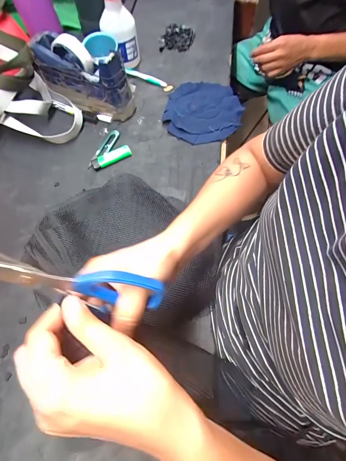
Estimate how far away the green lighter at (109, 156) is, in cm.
51.2
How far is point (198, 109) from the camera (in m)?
0.549
